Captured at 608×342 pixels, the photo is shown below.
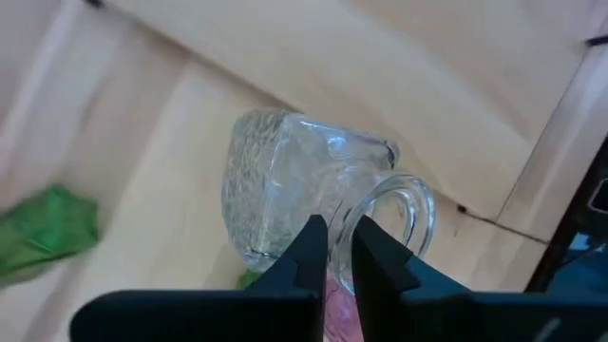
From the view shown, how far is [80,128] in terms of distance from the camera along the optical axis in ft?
0.80

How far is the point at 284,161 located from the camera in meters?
0.13

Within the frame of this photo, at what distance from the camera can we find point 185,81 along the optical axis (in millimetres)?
256

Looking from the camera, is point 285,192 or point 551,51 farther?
point 551,51

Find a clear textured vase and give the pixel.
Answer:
(286, 180)

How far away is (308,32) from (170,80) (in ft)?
0.39

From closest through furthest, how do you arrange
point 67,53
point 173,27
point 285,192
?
point 285,192 → point 173,27 → point 67,53

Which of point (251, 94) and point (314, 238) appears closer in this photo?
point (314, 238)

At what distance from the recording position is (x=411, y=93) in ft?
0.86

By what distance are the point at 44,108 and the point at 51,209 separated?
0.08 meters

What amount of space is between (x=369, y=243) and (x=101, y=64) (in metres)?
0.26

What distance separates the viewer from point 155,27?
20.9 centimetres

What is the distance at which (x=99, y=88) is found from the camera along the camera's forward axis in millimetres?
241

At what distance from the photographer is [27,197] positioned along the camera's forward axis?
24.1cm

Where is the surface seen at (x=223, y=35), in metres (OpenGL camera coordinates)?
(-0.059, 0.099, -0.218)

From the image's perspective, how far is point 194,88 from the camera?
0.847ft

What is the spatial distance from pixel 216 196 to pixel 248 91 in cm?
9.7

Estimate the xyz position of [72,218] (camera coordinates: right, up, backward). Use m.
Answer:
(-0.184, -0.035, -0.240)
